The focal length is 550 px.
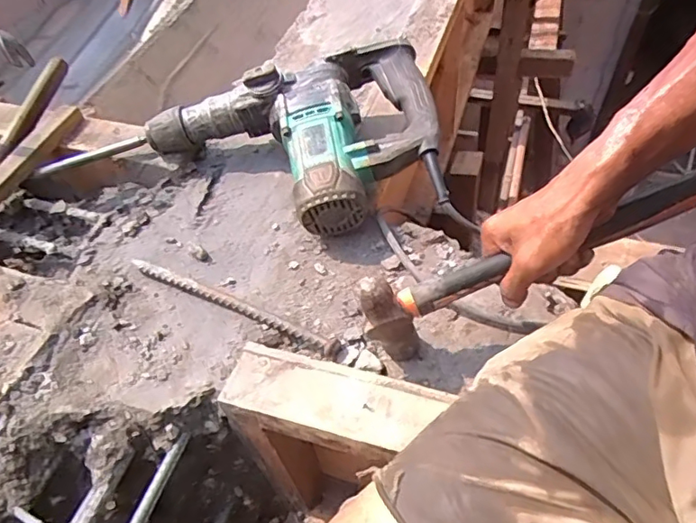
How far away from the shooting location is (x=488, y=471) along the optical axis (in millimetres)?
367

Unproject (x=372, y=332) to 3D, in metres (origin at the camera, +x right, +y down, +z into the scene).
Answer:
(0.023, 0.064, 0.498)

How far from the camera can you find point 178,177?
0.74m

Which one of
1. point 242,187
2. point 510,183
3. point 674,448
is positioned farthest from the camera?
point 510,183

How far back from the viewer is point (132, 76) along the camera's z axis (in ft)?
3.31

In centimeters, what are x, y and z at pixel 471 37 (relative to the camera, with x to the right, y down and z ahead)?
(33.2, -60.1, 147.3)

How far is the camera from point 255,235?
0.67 metres

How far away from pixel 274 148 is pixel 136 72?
429 millimetres

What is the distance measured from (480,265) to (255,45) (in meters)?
0.93

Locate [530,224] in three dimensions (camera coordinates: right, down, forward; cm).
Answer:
(14.9, -3.0, 44.8)

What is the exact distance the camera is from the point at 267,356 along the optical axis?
21.59 inches

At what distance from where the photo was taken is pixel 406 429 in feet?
1.61

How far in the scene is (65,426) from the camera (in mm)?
534

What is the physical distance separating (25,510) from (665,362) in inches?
21.81

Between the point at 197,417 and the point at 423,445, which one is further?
the point at 197,417

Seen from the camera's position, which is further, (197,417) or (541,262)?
(197,417)

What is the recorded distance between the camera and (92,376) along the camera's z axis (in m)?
0.56

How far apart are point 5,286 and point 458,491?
0.54m

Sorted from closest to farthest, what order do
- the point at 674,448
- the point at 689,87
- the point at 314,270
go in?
the point at 674,448, the point at 689,87, the point at 314,270

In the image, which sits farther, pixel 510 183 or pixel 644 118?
pixel 510 183

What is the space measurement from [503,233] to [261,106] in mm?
365

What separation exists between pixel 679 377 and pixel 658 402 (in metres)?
0.02

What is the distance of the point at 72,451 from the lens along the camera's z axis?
551 mm
